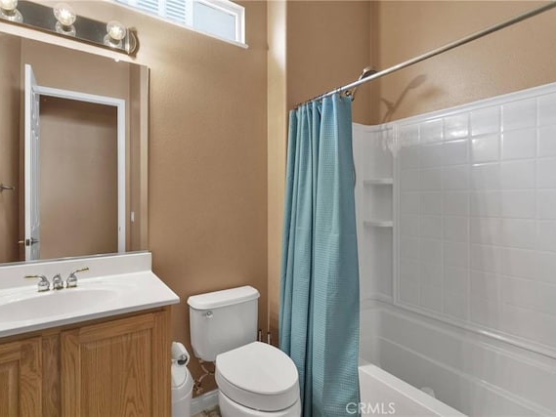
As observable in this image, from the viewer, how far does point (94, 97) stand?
155cm

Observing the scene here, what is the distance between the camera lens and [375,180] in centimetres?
224

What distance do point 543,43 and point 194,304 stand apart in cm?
227

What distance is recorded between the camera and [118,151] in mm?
1605

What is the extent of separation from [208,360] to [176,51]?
1.78 m

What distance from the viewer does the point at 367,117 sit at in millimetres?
2380

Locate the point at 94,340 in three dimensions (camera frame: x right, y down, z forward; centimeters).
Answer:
(-66, 48, 108)

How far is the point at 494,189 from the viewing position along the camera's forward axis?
1.68 m

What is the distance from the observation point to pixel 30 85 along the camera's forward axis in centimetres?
139

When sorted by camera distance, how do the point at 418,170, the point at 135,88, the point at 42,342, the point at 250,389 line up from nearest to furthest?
the point at 42,342
the point at 250,389
the point at 135,88
the point at 418,170

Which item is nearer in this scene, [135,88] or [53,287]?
[53,287]

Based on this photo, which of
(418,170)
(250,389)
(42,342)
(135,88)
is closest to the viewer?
(42,342)

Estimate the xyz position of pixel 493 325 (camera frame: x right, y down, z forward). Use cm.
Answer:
(119, 65, 167)

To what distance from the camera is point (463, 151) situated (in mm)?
1809

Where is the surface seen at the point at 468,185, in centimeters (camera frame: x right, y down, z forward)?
(113, -14, 178)

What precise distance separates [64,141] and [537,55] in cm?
244

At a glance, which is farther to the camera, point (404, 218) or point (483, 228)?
point (404, 218)

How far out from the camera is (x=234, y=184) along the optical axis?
1.96 meters

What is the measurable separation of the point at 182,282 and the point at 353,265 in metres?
0.99

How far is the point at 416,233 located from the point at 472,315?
57 cm

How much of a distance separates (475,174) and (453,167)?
0.13 m

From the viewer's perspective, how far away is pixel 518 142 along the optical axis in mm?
1591
